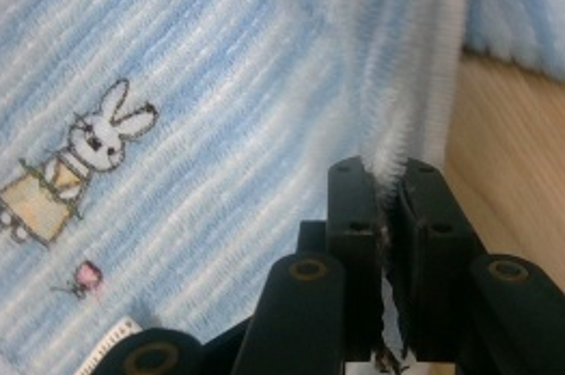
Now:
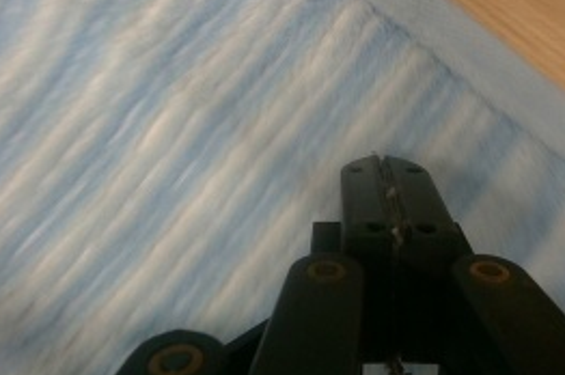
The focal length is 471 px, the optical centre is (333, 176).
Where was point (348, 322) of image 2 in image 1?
on the gripper
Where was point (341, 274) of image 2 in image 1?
on the gripper
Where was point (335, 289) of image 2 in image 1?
on the gripper
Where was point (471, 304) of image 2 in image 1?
on the gripper
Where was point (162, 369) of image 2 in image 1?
on the gripper
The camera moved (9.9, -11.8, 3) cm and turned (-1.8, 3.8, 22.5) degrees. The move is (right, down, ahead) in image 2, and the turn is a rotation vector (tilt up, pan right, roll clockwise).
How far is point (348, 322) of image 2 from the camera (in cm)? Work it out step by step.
In image 1: it moves with the camera, so can't triangulate
Depth by eye ≈ 6.2 cm
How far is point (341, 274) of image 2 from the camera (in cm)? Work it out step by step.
In image 1: it moves with the camera, so can't triangulate
Depth by eye ≈ 7.3 cm
